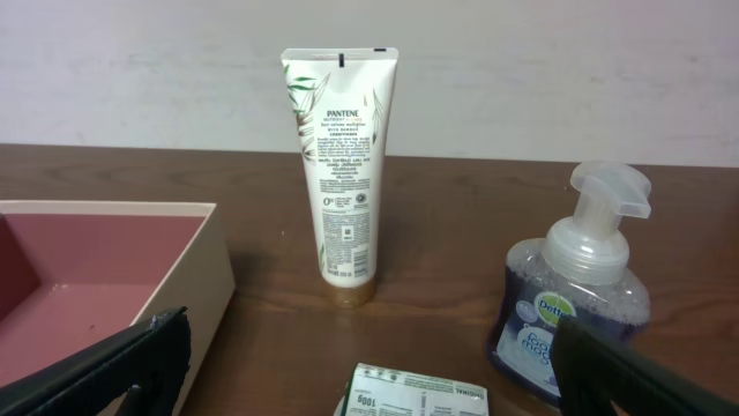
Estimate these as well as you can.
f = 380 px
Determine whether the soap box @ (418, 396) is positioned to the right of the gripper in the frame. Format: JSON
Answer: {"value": true}
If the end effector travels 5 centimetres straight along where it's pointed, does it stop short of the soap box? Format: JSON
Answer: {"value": true}
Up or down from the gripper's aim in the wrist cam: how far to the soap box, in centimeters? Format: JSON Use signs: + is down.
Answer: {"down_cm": 12.9}
